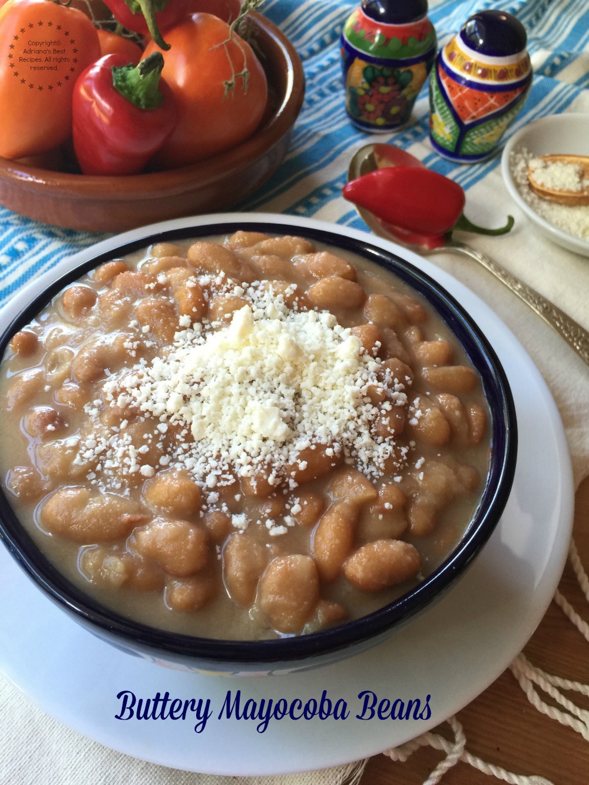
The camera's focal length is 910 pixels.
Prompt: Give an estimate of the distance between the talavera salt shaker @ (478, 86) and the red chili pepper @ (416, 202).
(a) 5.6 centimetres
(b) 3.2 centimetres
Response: (a)

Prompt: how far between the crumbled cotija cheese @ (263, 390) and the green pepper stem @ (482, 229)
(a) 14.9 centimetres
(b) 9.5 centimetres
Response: (a)

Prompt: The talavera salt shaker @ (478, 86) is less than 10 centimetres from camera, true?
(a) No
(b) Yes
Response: (a)

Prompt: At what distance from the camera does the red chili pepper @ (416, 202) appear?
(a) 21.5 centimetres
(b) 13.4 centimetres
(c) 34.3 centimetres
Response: (c)

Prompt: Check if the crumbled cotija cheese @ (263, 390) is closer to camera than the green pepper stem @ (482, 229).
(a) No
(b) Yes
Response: (b)

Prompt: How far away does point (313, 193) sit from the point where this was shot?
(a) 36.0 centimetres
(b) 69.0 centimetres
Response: (a)

